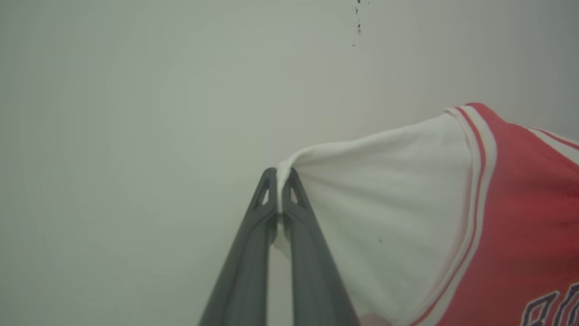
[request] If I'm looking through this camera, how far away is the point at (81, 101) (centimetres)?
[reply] 28.9 cm
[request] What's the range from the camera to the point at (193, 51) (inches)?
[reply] 12.0 in
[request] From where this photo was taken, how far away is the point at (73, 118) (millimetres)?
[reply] 291 mm
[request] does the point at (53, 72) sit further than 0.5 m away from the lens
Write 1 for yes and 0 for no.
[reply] 0
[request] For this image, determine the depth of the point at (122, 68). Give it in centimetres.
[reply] 29.4 cm
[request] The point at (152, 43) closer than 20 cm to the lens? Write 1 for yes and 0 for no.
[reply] 0
